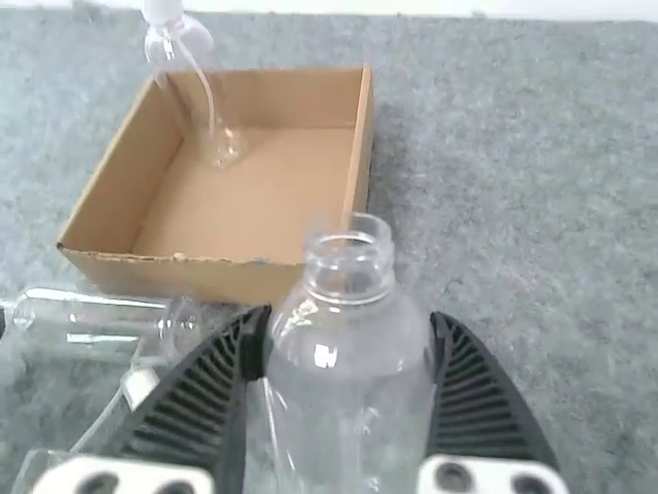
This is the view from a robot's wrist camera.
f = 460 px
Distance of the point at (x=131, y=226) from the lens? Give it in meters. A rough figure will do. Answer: I'd estimate 0.32m.
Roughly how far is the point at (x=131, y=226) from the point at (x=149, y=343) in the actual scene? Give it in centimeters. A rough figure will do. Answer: Close to 9cm.
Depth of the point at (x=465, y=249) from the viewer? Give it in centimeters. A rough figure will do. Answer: 28cm.
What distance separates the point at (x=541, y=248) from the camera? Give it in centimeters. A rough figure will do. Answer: 27cm from the camera.
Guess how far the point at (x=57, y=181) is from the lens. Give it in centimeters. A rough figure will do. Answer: About 36cm from the camera.
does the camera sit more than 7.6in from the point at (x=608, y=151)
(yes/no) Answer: Yes
